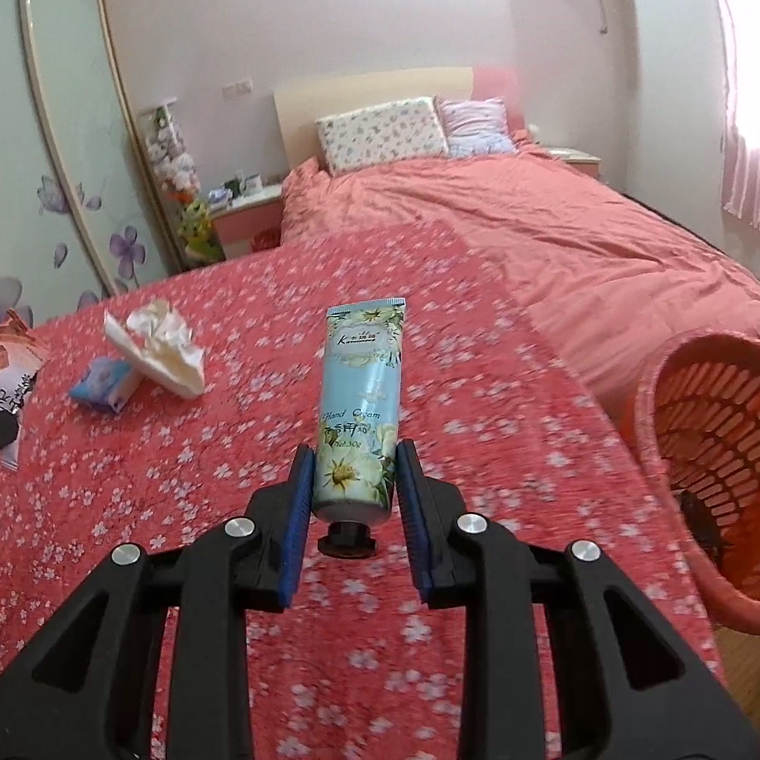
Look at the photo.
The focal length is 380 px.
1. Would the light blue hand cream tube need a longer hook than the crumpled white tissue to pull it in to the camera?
No.
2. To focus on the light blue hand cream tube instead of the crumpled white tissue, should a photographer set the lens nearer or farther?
Nearer.
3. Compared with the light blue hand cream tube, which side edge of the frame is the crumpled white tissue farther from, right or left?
Right.
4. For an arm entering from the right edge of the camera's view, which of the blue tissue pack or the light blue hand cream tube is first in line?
The light blue hand cream tube.
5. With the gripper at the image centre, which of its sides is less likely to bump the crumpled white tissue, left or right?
Right.
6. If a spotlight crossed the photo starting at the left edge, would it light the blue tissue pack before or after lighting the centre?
Before.
